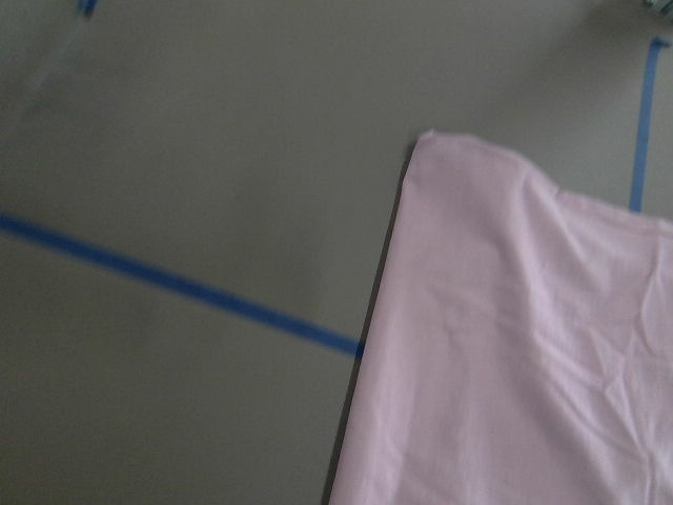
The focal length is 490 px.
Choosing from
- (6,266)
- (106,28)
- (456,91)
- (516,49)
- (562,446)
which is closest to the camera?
(6,266)

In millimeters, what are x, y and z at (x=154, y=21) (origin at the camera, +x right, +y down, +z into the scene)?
(-122, -156, 325)

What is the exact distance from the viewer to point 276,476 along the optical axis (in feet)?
0.825

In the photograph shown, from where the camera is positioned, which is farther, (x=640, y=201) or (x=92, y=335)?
(x=640, y=201)

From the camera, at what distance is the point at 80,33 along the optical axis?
1.018 ft

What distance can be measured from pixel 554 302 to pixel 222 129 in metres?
0.242

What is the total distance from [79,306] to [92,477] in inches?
3.36

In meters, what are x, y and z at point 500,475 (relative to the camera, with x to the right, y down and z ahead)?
(0.092, 0.124, 0.276)

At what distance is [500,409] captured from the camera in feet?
0.946

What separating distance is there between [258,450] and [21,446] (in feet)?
0.370

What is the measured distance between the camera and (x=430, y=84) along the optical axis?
35.6 centimetres

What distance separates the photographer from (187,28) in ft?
1.078

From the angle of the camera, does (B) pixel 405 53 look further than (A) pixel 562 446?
Yes

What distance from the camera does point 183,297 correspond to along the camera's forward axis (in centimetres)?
27.2

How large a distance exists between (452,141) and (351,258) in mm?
118

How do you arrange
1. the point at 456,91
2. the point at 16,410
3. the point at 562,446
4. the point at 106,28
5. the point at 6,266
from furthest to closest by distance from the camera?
1. the point at 456,91
2. the point at 106,28
3. the point at 562,446
4. the point at 6,266
5. the point at 16,410

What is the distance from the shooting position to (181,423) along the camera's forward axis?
0.822 ft

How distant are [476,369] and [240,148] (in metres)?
0.199

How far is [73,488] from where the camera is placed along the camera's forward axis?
0.232 m

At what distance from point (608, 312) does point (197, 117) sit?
0.298 metres

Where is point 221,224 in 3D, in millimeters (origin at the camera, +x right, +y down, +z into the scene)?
(-68, -18, 290)

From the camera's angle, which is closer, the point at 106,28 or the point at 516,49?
the point at 106,28

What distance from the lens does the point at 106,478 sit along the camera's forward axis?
0.776 ft
